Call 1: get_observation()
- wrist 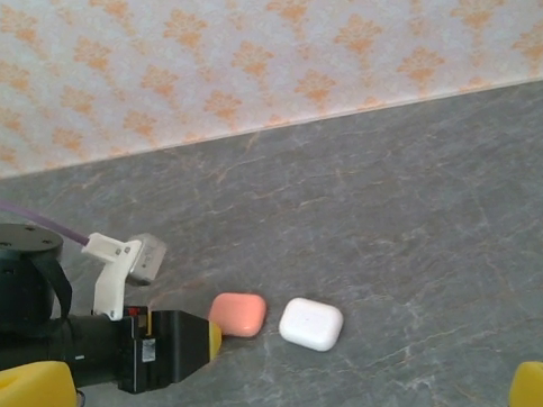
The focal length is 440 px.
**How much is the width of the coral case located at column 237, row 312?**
6.0 cm.

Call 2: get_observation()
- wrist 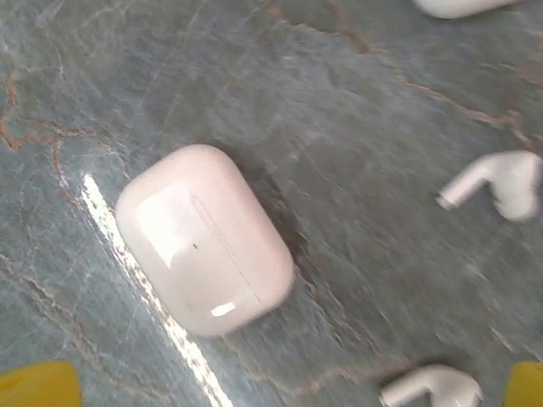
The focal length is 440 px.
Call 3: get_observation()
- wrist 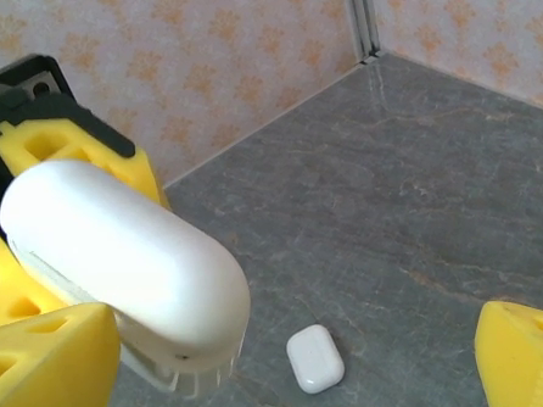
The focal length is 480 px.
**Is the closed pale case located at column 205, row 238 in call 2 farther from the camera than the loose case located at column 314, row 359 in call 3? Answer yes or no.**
No.

